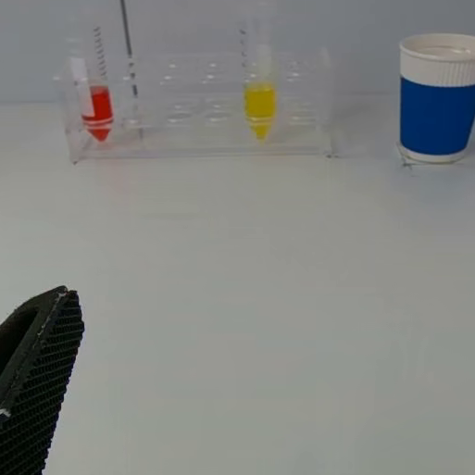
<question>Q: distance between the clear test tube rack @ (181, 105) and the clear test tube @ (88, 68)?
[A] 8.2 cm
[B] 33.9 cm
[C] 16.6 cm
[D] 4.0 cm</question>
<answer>[A]</answer>
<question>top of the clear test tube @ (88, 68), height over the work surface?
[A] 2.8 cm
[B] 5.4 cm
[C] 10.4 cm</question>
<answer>[C]</answer>
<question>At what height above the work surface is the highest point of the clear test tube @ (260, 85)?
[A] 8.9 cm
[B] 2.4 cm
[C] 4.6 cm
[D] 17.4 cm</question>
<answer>[A]</answer>
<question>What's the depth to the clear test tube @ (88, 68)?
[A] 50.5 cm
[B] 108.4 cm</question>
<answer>[A]</answer>
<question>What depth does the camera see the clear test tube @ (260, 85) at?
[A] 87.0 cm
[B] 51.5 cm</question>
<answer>[B]</answer>
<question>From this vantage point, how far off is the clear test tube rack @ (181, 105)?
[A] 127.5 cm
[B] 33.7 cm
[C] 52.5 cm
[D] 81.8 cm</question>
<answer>[C]</answer>
